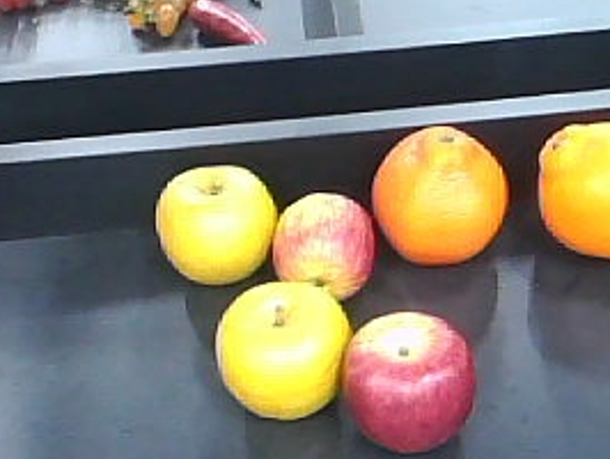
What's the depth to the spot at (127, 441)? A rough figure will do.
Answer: around 27 in
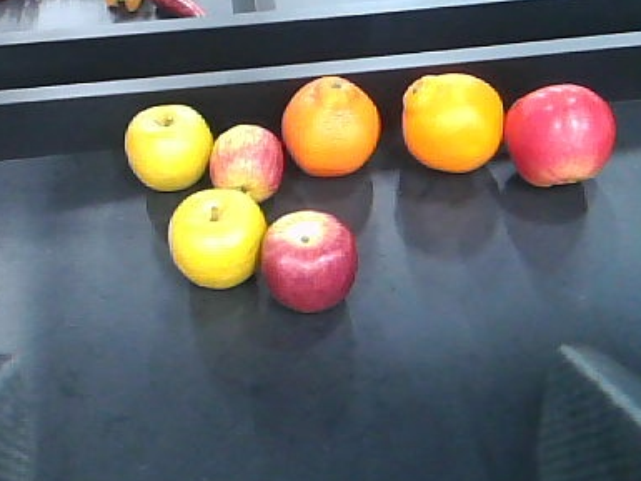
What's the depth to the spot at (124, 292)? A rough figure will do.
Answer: around 27 in
